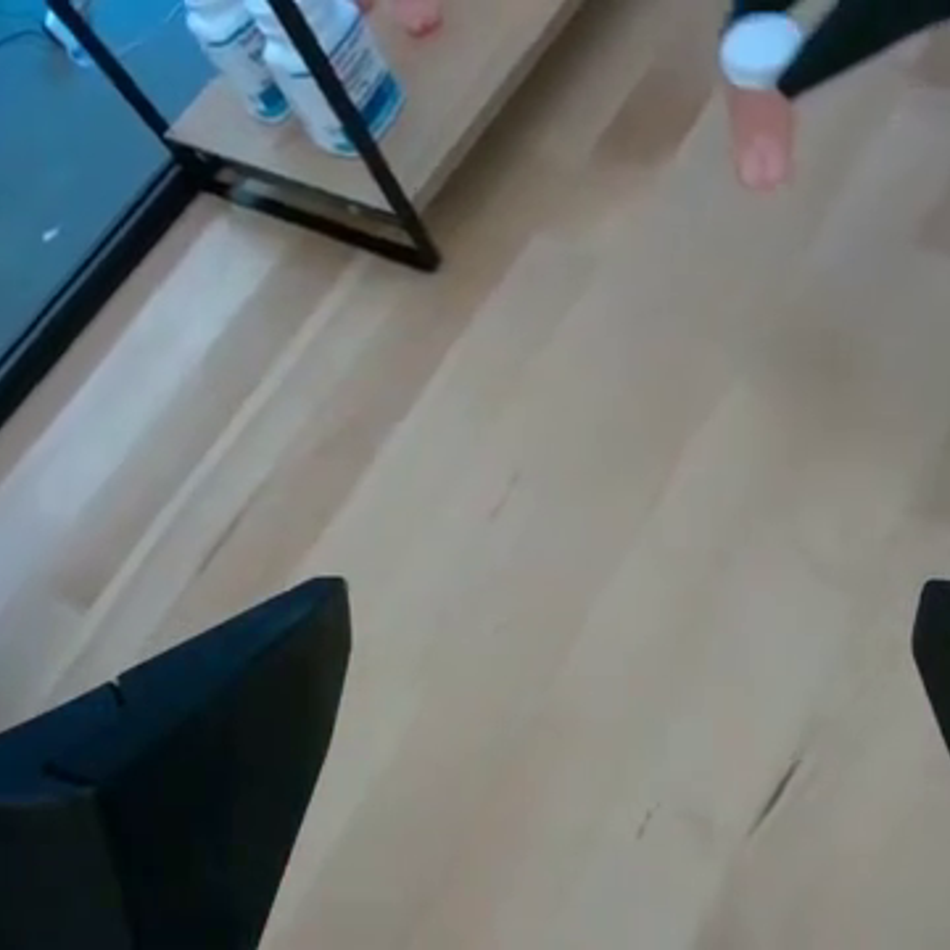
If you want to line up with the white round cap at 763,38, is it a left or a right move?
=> Right
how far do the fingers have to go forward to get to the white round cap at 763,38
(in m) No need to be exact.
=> Approximately 0.23m
